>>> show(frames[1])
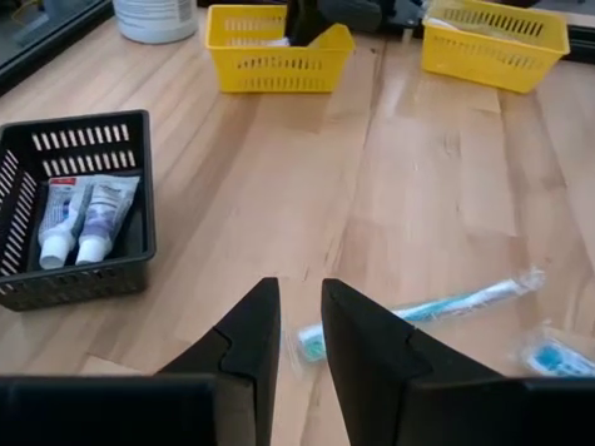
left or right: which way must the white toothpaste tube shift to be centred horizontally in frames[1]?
Right.

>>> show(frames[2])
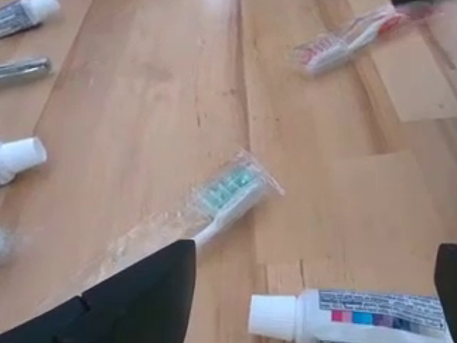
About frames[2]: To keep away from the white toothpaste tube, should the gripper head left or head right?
Left.

